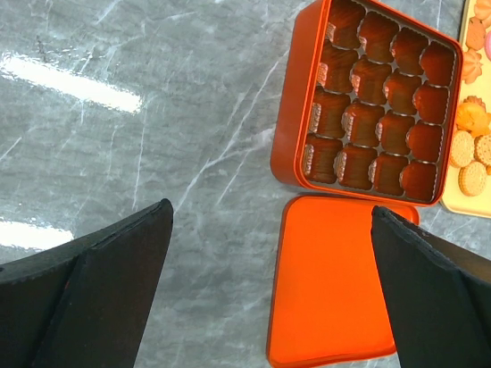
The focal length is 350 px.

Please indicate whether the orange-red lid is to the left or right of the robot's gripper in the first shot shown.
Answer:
Right
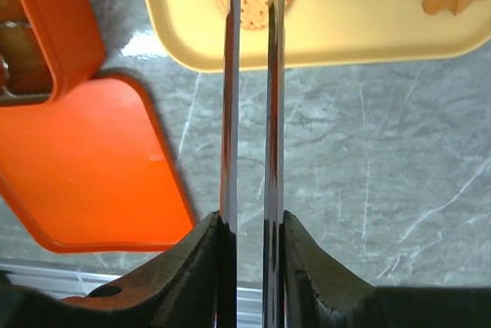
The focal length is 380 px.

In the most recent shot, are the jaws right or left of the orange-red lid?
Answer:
Right
